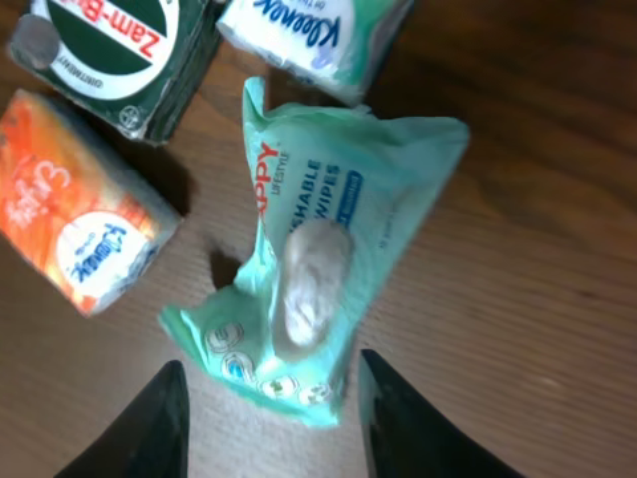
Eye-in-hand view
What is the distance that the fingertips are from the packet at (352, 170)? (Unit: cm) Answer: 7.0 centimeters.
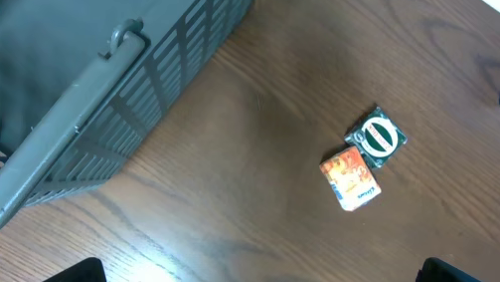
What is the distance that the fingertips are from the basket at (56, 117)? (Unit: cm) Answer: 13.5 centimeters.
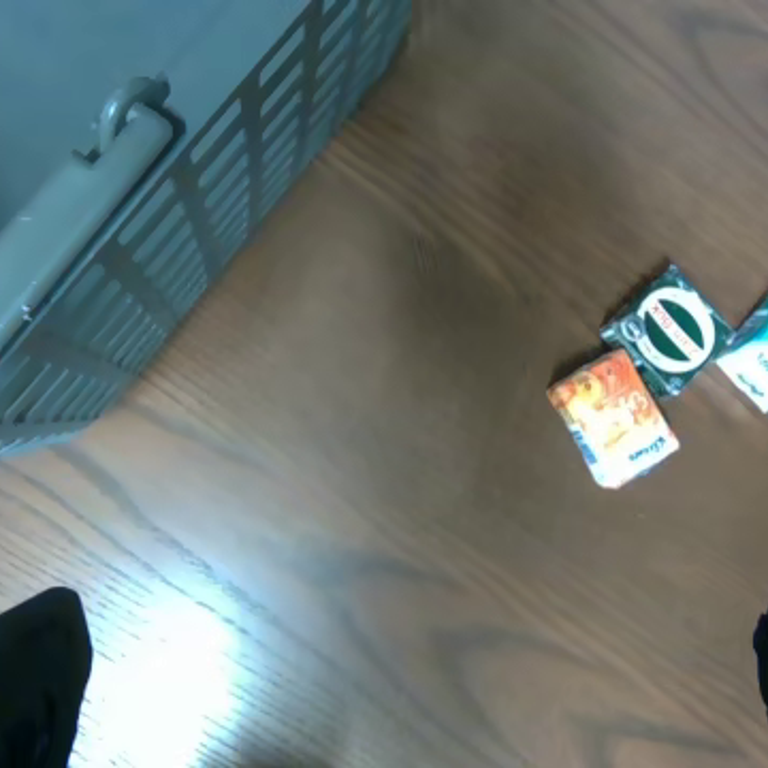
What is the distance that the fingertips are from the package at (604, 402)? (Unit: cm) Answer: 35.4 centimeters.
